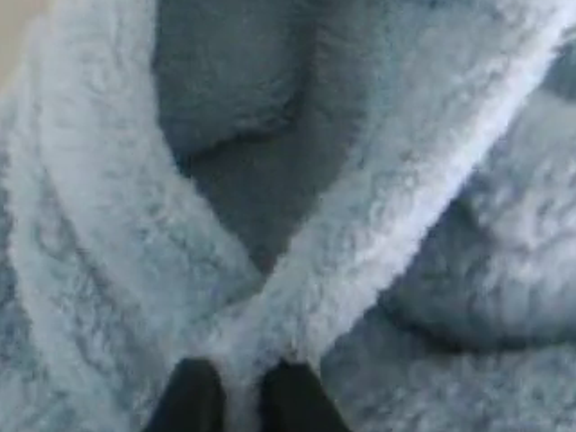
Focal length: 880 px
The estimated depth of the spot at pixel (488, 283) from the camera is 5.1 in.
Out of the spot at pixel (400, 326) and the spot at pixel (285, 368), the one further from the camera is the spot at pixel (400, 326).
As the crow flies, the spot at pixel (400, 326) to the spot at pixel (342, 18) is 1.9 in.
